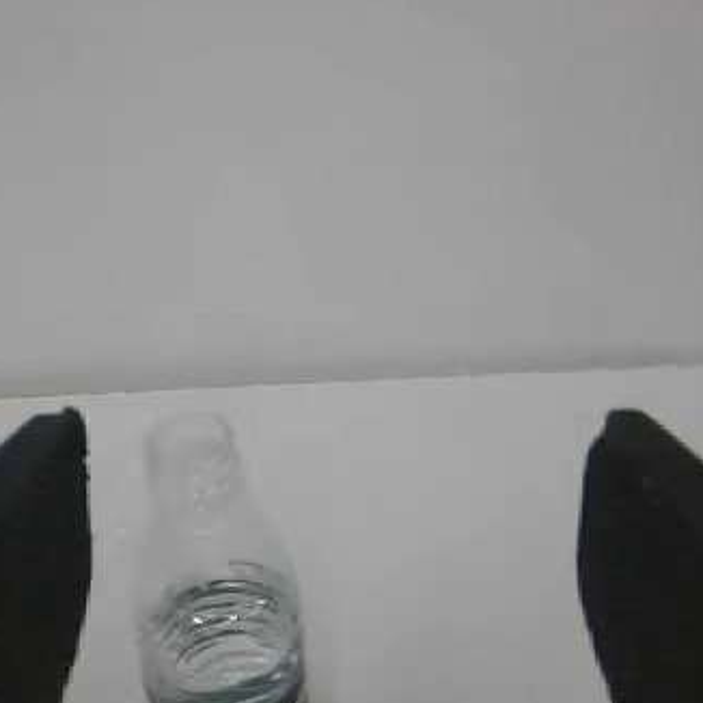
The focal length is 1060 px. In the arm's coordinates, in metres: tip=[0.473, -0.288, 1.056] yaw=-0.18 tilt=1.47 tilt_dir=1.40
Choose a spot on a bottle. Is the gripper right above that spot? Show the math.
Bottle: pixel (221, 637)
Where the gripper would land: below the image
Error right in the image ≈ -0.049 m
Error up in the image ≈ 0.143 m
Image right, in the arm's axes = (cos(yaw), sin(yaw)) = (cos(-0.18), sin(-0.18)) = (0.984, -0.179)
Image up, in the arm's axes = (-sin(yaw), cos(yaw)) = (0.179, 0.984)
Move = error right × image right + error up × image up = -0.049 × (0.984, -0.179) + 0.143 × (0.179, 0.984) = (-0.023, 0.149) m
New position = tip + move = (0.473, -0.288) + (-0.023, 0.149) = (0.450, -0.139) m
Length of the move = √((-0.023)² + 0.149²) = 0.151 m
Lined up (within 0.02 m)? 0.151 ≥ 0.02, so no
